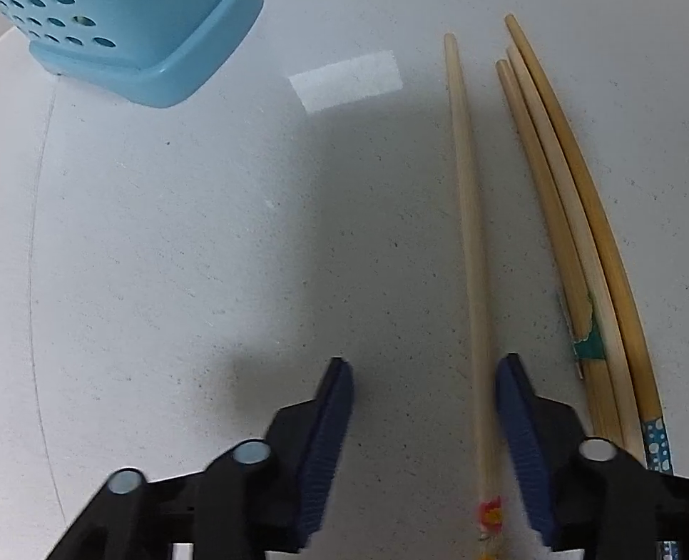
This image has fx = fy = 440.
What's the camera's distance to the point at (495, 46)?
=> 15.2 centimetres.
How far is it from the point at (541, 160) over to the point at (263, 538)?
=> 13.7 centimetres.
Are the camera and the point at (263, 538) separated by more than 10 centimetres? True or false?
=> False.
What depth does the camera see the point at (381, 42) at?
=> 16.1 centimetres.
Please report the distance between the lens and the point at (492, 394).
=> 12.2 centimetres.
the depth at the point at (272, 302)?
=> 14.3 centimetres.
